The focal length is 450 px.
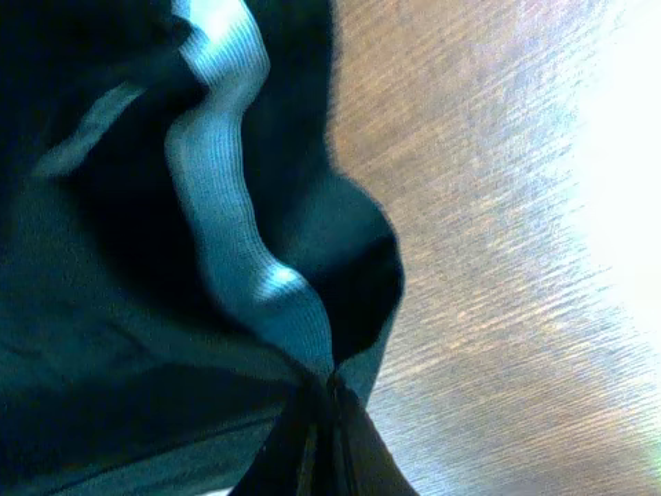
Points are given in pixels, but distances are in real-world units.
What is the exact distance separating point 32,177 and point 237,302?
8.8cm

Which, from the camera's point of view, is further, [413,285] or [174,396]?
[174,396]

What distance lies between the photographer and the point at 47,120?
0.151 m

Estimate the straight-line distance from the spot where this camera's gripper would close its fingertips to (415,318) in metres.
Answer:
0.078

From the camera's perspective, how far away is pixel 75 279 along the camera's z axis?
0.178m

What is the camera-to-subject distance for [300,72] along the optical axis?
135mm

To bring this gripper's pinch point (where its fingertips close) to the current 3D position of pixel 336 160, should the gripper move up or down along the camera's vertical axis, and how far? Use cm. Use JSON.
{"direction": "up", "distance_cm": 6.3}

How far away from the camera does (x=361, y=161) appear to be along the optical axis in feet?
0.472

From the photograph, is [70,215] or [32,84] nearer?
[32,84]

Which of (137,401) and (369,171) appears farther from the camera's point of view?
(137,401)

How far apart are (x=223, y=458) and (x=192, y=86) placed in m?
0.167

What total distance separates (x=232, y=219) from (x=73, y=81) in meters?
0.068

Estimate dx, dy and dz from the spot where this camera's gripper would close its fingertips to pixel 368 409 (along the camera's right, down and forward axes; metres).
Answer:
(0.018, 0.033, 0.093)

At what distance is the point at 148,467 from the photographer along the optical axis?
222 millimetres

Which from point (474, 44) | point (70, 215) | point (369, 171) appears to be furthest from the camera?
point (70, 215)

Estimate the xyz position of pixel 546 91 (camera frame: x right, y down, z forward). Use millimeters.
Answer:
(61, -44, 127)

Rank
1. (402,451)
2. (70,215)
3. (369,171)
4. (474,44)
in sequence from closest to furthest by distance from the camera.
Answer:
(474,44) < (369,171) < (70,215) < (402,451)

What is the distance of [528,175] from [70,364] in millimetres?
205

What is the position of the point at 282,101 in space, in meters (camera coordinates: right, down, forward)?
(-0.015, -0.046, 0.140)

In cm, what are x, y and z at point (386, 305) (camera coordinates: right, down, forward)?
(2.0, 2.1, 16.5)

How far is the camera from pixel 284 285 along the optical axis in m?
0.167

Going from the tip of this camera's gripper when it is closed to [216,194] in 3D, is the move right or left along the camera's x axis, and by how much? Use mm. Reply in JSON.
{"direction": "left", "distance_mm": 37}

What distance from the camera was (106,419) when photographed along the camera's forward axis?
21.4 centimetres

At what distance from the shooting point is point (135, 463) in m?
0.222

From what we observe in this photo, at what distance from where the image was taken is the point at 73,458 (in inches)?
9.05

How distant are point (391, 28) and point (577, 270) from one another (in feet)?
0.318

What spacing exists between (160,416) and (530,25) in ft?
0.695
